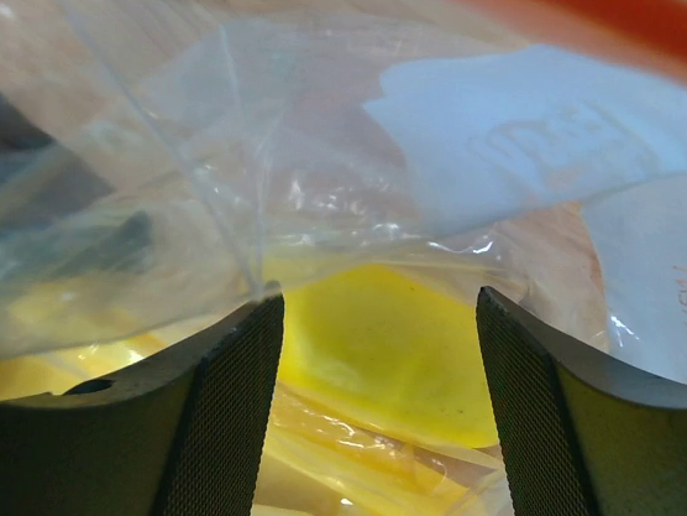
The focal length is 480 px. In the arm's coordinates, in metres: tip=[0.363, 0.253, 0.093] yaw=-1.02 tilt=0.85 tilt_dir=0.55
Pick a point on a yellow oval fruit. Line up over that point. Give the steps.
Yellow oval fruit: pixel (389, 359)
Going straight down, the gripper lands at: (381, 289)
Offset right in the image ≈ 0.003 m
Offset up in the image ≈ -0.027 m
Image right, in the arm's axes = (cos(yaw), sin(yaw)) = (cos(-1.02), sin(-1.02)) = (0.523, -0.852)
Image up, in the arm's axes = (-sin(yaw), cos(yaw)) = (0.852, 0.523)
Move = offset right × image right + offset up × image up = 0.003 × (0.523, -0.852) + (-0.027) × (0.852, 0.523) = (-0.021, -0.017) m
Target = tip + move = (0.363, 0.253) + (-0.021, -0.017) = (0.342, 0.236) m
Length of the move = √((-0.021)² + (-0.017)²) = 0.027 m
Lined up already (within 0.02 m)? 0.027 ≥ 0.02, so no
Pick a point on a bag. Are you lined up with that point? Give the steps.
Bag: pixel (241, 167)
Going straight down, the gripper lands at: (381, 289)
Offset right in the image ≈ -0.065 m
Offset up in the image ≈ 0.053 m
Image right, in the arm's axes = (cos(yaw), sin(yaw)) = (cos(-1.02), sin(-1.02)) = (0.523, -0.852)
Image up, in the arm's axes = (-sin(yaw), cos(yaw)) = (0.852, 0.523)
Move = offset right × image right + offset up × image up = -0.065 × (0.523, -0.852) + 0.053 × (0.852, 0.523) = (0.011, 0.083) m
Target = tip + move = (0.363, 0.253) + (0.011, 0.083) = (0.374, 0.336) m
Length of the move = √(0.011² + 0.083²) = 0.084 m
Lined up (within 0.02 m)? 0.084 ≥ 0.02, so no
